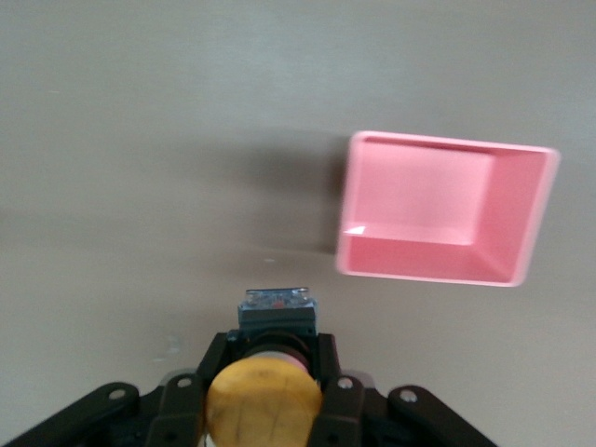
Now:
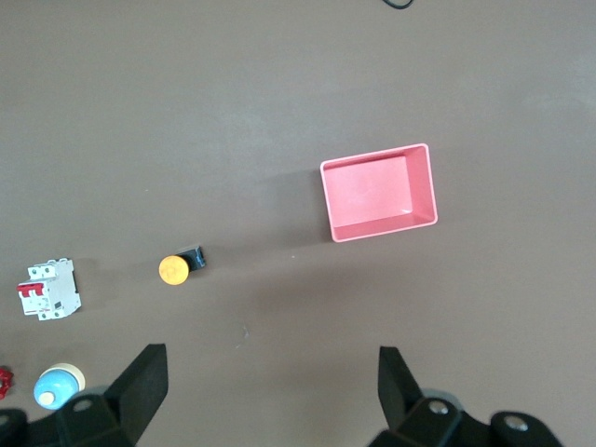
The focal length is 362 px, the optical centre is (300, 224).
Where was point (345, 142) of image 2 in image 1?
[404, 105]
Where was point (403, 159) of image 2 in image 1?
[488, 161]
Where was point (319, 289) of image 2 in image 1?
hidden
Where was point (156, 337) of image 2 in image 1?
[41, 317]
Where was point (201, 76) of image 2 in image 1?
out of view
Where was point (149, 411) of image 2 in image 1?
on the gripper
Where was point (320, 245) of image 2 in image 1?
[315, 255]
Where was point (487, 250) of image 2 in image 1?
[554, 326]
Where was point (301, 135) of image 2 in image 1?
[336, 70]
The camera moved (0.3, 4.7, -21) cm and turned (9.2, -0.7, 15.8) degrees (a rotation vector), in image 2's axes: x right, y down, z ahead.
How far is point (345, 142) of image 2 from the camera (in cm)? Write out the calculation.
Match in image 1: (404, 105)
Lens distortion: small
Without the rotation = (404, 105) rotated by (-9.2, 0.7, -15.8) degrees = (377, 143)
Parallax in x = 377 - 345 = 32 px
Pixels from centre = 377 - 300 = 77 px
Depth = (focal length * move right - pixels from centre * move ahead) / parallax = (362 * 0.3 - 77 * (-21)) / 32 = (108.6 - (-1617)) / 32 = 1725.6 / 32 = 53.9 cm
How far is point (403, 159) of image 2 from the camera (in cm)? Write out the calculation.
Match in image 1: (488, 161)
Lens distortion: small
Without the rotation = (488, 161) rotated by (-9.2, 0.7, -15.8) degrees = (473, 171)
Parallax in x = 473 - 403 = 70 px
Pixels from centre = 473 - 300 = 173 px
Depth = (focal length * move right - pixels from centre * move ahead) / parallax = (362 * 0.3 - 173 * (-21)) / 70 = (108.6 - (-3633)) / 70 = 3741.6 / 70 = 53.5 cm
